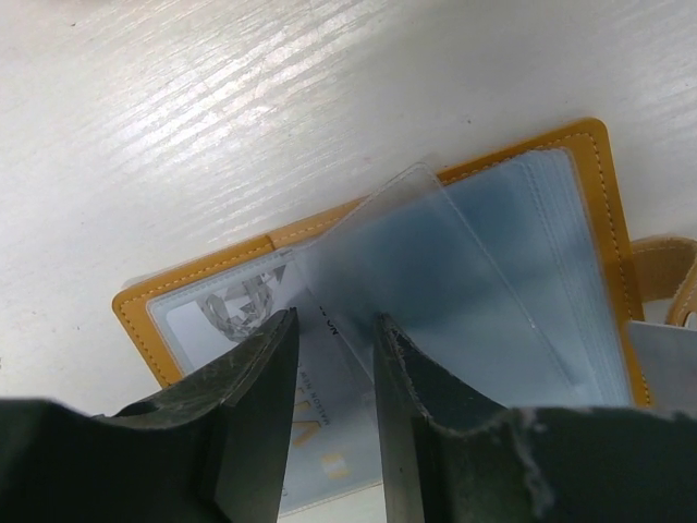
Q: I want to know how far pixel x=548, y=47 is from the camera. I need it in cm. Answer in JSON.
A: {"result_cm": 12.6}
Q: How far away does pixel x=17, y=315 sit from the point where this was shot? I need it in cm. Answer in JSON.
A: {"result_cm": 16.5}
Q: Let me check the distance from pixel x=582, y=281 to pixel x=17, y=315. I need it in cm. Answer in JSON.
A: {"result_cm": 19.0}
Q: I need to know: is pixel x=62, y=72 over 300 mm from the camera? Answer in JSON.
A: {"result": false}
